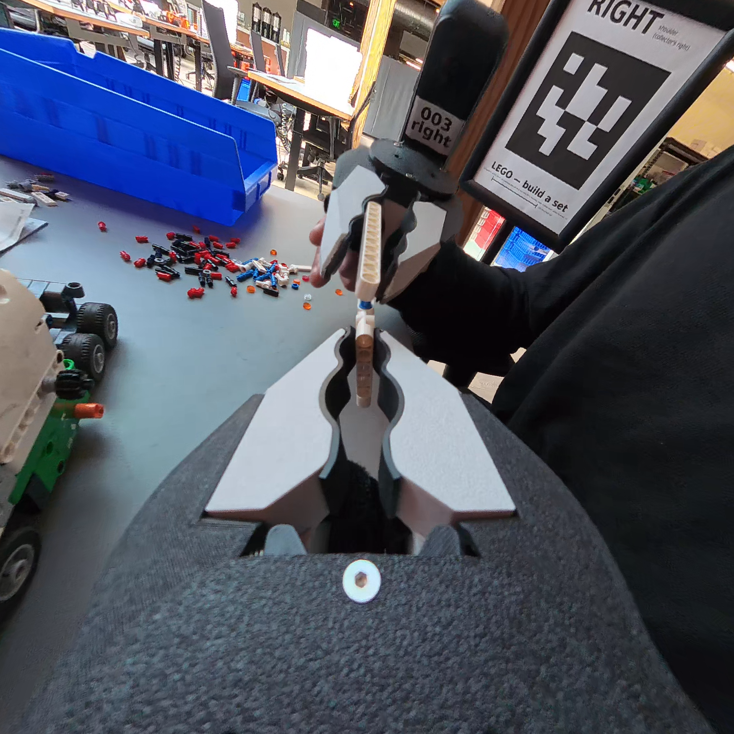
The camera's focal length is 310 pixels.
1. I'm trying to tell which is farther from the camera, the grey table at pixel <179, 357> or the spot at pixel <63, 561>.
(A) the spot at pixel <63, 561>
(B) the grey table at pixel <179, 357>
B
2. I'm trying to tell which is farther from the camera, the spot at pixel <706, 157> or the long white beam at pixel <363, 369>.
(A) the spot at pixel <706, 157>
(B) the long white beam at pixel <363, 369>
A
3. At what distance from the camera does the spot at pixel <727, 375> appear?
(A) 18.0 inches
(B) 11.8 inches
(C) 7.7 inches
C
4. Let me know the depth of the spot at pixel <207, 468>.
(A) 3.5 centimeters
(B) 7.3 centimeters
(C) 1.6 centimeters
B
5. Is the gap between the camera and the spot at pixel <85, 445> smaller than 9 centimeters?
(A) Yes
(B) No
B
